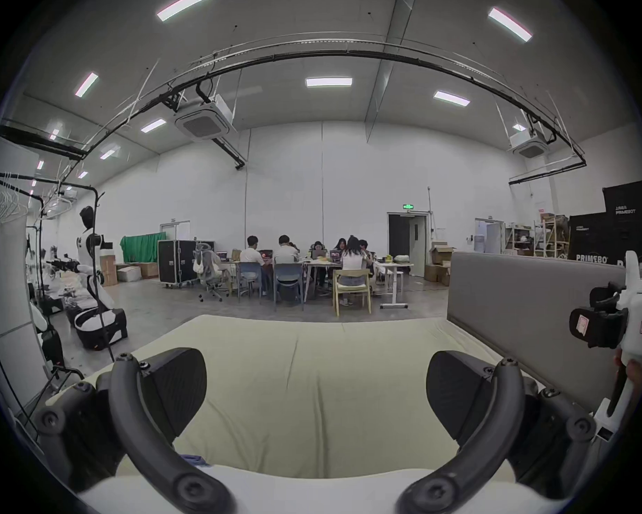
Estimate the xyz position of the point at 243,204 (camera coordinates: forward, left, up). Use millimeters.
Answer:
(6254, 2621, 1800)

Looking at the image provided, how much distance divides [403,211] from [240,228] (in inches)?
217.39

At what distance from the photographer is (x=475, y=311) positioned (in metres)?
0.95

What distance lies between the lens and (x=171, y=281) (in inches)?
168.37

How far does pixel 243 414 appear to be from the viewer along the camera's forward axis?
49.1 cm

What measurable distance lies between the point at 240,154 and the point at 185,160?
9.347ft

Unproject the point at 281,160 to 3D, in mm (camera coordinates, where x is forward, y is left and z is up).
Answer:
(6138, 1341, 3291)

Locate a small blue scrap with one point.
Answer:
(193, 459)

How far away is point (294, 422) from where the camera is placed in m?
0.48

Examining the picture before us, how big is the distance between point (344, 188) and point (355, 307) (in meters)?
4.11

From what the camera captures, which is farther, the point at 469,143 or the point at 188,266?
the point at 469,143

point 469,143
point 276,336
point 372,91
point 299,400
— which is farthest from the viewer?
point 469,143

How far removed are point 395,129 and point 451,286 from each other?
22.906ft

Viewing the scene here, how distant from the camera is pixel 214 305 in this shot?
3.34m

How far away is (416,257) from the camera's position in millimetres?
6739

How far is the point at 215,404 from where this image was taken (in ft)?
1.69

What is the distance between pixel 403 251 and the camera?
23.339 ft

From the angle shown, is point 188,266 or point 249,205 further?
point 249,205
